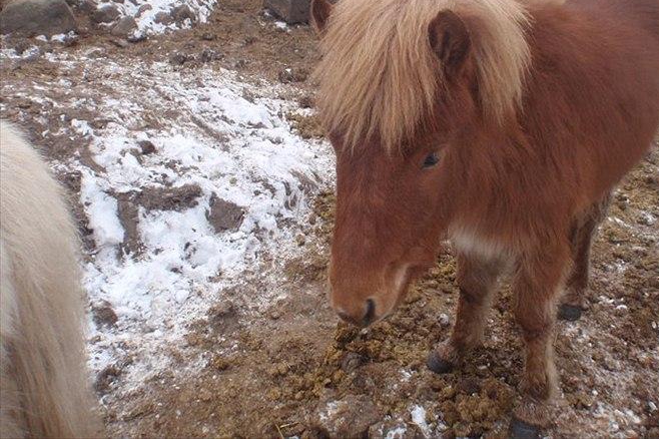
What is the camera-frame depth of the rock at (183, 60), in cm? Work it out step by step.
Edge pixels: (169, 58), (194, 60)
Actual span parallel to the image plane ≈ 27.2 cm
Apparent span = sqrt((194 - 169)^2 + (60 - 58)^2) = 25 px
Focal length ≈ 480 px
Depth = focal length * actual span / apparent span = 480 * 27.2 / 25 = 522.2 cm
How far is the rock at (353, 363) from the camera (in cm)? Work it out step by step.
Edge pixels: (341, 362), (363, 362)
Actual span parallel to the image plane ≈ 11.8 cm
Apparent span = 363 - 341 = 22 px
Depth = focal length * actual span / apparent span = 480 * 11.8 / 22 = 257.5 cm
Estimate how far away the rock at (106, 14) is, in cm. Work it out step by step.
Edge pixels: (91, 18), (118, 9)
Actual span parallel to the image plane ≈ 33.4 cm
Apparent span = sqrt((118 - 91)^2 + (18 - 9)^2) = 28 px
Depth = focal length * actual span / apparent span = 480 * 33.4 / 28 = 572.6 cm
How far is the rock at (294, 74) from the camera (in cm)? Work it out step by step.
Edge pixels: (277, 74), (307, 74)
Actual span parallel to the image plane ≈ 33.9 cm
Apparent span = 307 - 277 = 30 px
Depth = focal length * actual span / apparent span = 480 * 33.9 / 30 = 542.4 cm
